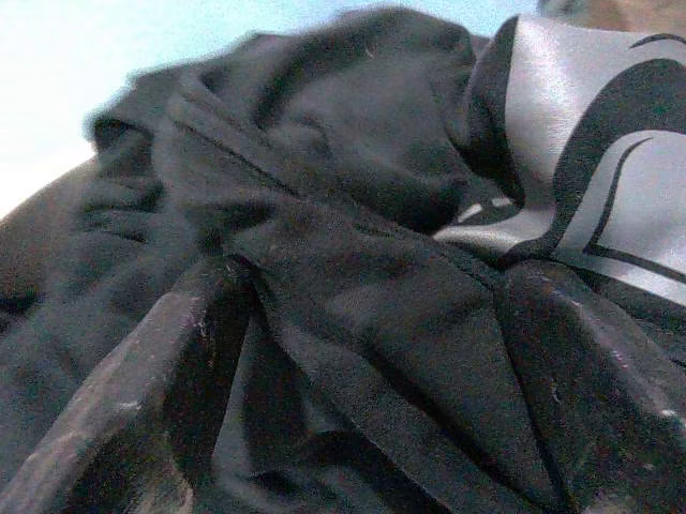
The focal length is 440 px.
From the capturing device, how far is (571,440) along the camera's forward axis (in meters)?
0.071

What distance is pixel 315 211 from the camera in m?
0.094

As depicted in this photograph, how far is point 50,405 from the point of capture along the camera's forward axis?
0.103 metres

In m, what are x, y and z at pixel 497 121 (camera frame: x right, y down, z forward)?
(0.035, -0.031, 0.099)

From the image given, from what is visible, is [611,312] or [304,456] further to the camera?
[304,456]

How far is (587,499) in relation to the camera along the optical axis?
68 mm

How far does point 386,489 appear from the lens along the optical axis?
0.093 meters

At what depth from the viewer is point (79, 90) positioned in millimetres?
241

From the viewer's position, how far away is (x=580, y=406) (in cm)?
6.9

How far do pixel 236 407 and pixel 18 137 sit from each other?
0.242 metres

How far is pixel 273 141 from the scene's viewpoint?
101 mm

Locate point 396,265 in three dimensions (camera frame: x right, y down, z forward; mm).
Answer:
(11, 2, 92)

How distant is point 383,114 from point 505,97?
0.101 ft

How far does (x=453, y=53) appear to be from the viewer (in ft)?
0.427

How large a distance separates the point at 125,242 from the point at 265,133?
0.057 metres

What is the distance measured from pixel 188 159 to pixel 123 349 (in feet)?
0.168

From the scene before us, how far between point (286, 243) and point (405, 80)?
0.202 feet

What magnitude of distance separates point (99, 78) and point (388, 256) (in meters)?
0.231

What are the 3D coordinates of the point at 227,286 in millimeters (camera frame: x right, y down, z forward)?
(-23, 6, 85)
